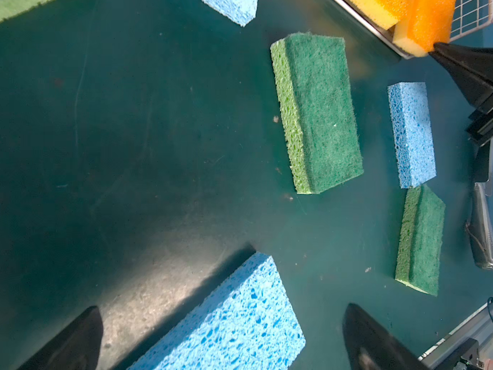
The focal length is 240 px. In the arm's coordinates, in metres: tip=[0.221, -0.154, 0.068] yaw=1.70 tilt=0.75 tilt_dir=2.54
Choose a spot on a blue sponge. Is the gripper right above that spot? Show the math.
Blue sponge: pixel (239, 331)
Where the gripper would land: (171, 264)
Gap right in the image: about 0.039 m
Gap up in the image: about -0.040 m
Image right, in the arm's axes = (cos(yaw), sin(yaw)) = (cos(1.70), sin(1.70)) = (-0.129, 0.992)
Image up, in the arm's axes = (-sin(yaw), cos(yaw)) = (-0.992, -0.129)
Move = gap right * image right + gap up * image up = 0.039 * (-0.129, 0.992) + (-0.040) * (-0.992, -0.129) = (0.035, 0.044) m
New position = tip + move = (0.221, -0.154) + (0.035, 0.044) = (0.256, -0.110) m
Distance to move = sqrt(0.035^2 + 0.044^2) = 0.056 m
Lined up (within 0.02 m)? 0.056 >= 0.02, so no
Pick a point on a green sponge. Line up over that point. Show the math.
Green sponge: pixel (309, 58)
Where the gripper would land: (171, 264)
Gap right in the image: about 0.096 m
Gap up in the image: about 0.134 m
Image right, in the arm's axes = (cos(yaw), sin(yaw)) = (cos(1.70), sin(1.70)) = (-0.129, 0.992)
Image up, in the arm's axes = (-sin(yaw), cos(yaw)) = (-0.992, -0.129)
Move = gap right * image right + gap up * image up = 0.096 * (-0.129, 0.992) + 0.134 * (-0.992, -0.129) = (-0.145, 0.078) m
New position = tip + move = (0.221, -0.154) + (-0.145, 0.078) = (0.076, -0.076) m
Distance to move = sqrt((-0.145)^2 + 0.078^2) = 0.165 m
Lined up to begin with (within 0.02 m)? 0.165 >= 0.02, so no
